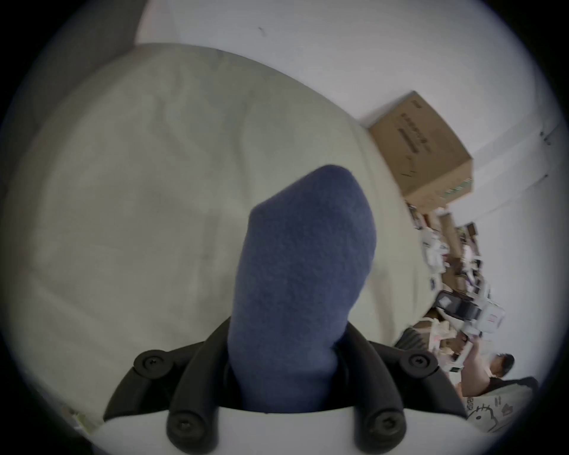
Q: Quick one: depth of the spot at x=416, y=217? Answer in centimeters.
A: The depth is 77 centimeters.
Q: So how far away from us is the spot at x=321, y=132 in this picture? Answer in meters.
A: Somewhere near 0.48 meters.
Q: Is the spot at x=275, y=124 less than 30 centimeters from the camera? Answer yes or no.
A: No
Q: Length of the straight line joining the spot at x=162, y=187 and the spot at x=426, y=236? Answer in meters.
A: Around 1.15 meters.
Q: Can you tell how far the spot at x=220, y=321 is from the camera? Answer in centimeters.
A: That's 18 centimeters.
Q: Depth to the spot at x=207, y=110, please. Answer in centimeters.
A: About 28 centimeters.
